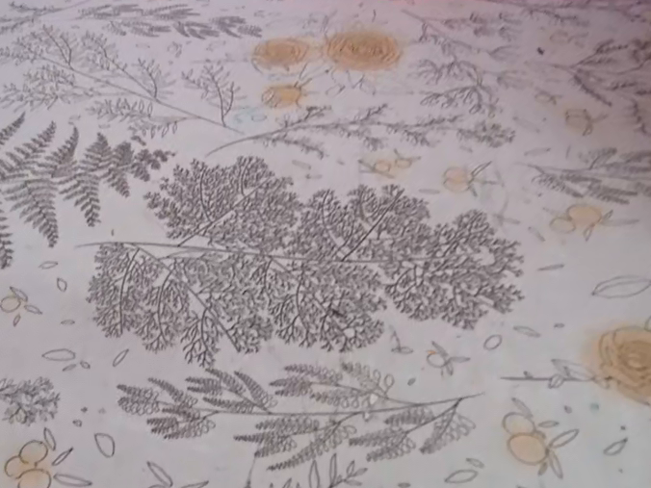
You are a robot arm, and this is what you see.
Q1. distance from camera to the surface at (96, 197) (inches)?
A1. 10.3 inches.

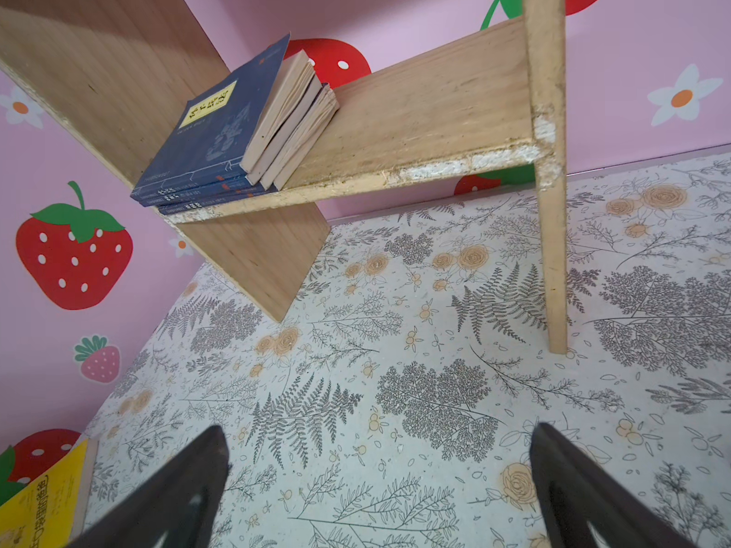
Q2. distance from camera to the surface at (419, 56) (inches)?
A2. 12.4 inches.

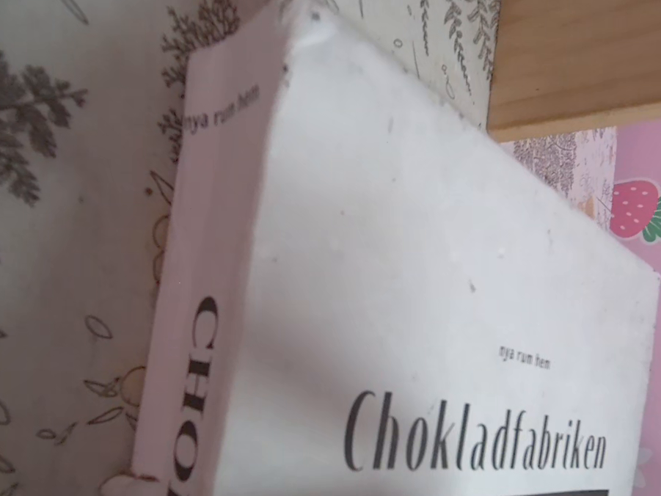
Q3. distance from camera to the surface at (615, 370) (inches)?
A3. 6.8 inches.

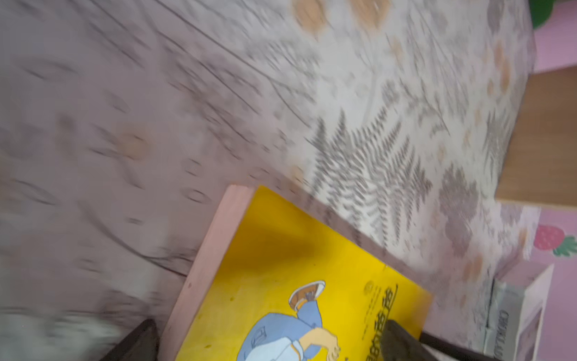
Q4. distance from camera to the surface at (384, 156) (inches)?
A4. 7.1 inches.

